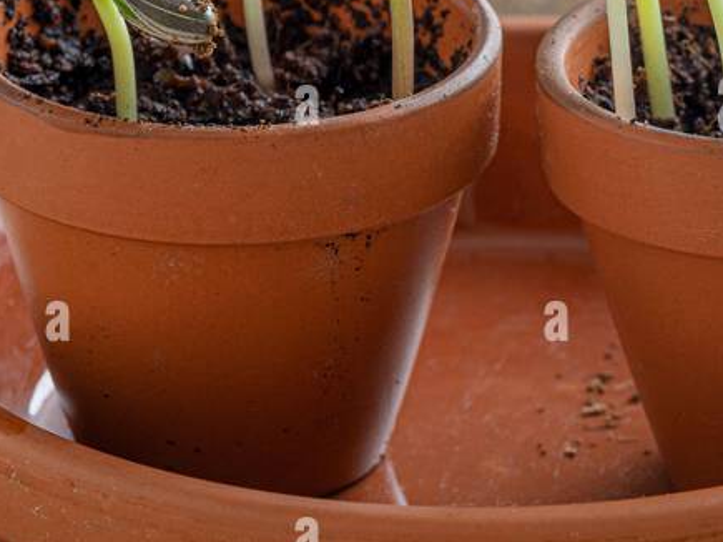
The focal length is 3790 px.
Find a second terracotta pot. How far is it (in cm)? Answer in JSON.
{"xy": [236, 238], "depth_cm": 40.5}
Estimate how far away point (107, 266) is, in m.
0.410
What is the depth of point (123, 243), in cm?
40.7
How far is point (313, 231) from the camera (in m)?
0.407
